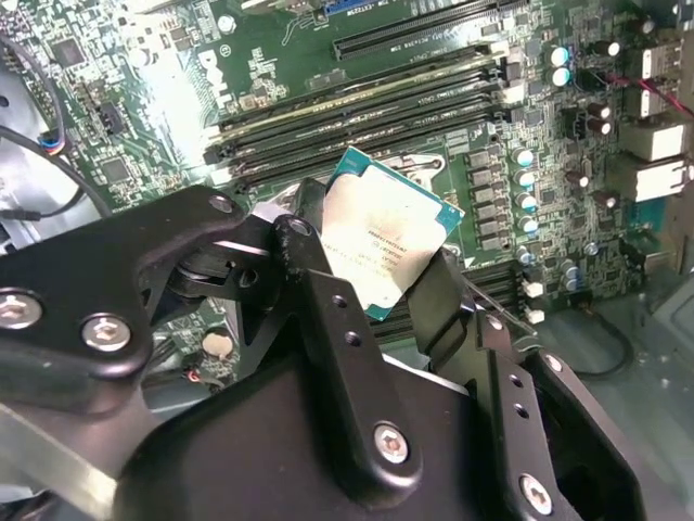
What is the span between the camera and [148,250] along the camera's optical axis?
80 mm

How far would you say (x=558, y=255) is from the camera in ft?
0.860

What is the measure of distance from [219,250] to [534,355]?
85mm

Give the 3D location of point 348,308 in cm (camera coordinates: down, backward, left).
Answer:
(1.0, -8.6, -0.1)

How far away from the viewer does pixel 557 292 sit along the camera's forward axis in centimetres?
27.5

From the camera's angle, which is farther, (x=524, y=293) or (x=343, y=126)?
(x=524, y=293)

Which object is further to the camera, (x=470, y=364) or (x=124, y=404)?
(x=470, y=364)

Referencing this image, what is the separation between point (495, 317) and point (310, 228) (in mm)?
59

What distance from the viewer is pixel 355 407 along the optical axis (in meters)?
0.065

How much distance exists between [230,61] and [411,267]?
14.0 cm

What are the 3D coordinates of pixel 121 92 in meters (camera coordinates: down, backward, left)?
(-0.084, -0.215, 0.113)

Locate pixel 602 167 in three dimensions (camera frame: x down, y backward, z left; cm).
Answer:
(-5.0, -23.6, -14.3)

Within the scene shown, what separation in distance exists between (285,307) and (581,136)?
0.198m

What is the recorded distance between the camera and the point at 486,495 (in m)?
0.069

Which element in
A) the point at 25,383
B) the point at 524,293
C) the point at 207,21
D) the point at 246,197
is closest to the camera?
the point at 25,383

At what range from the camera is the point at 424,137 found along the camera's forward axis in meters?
0.224

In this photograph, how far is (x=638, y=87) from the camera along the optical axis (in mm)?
205

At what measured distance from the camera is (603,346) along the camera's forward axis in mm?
247

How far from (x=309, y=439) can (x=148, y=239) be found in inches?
1.90

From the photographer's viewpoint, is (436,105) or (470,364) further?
(436,105)

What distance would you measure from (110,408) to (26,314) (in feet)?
0.056

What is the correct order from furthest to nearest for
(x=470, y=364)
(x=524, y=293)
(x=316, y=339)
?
1. (x=524, y=293)
2. (x=470, y=364)
3. (x=316, y=339)

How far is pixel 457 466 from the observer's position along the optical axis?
73 mm
